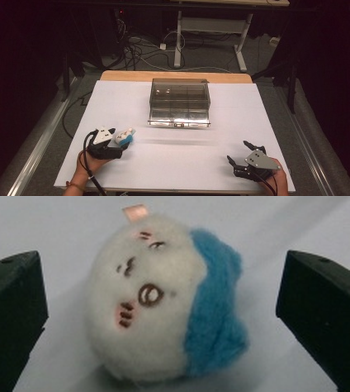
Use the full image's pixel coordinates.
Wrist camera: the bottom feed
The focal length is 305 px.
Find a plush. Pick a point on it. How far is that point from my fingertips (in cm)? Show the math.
Where the fingertips would meet: at (160, 275), depth ≈ 10.8 cm
Plush: at (162, 307), depth ≈ 9.4 cm
Forward = object depth − fingertip depth = 9.4 − 10.8 = -1.4 cm
Right of the fingertips ≈ 0.0 cm
Down from the fingertips ≈ 1.0 cm
Straight-line distance = √(forward² + right² + down²) = √((-1.4)² + 0.0² + 1.0²) = 1.7 cm
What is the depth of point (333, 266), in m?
0.087
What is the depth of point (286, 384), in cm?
11.1
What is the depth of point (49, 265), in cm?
15.0
